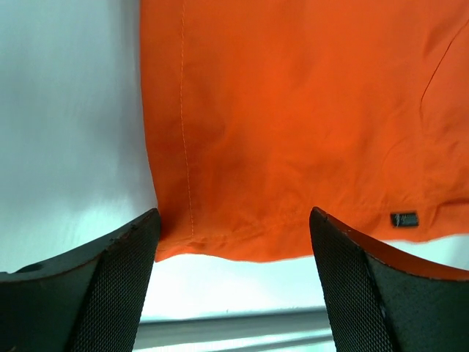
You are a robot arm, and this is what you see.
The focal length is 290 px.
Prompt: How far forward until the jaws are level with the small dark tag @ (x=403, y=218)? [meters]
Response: 0.05 meters

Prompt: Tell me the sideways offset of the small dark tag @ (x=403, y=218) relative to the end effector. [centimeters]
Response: right by 16 centimeters

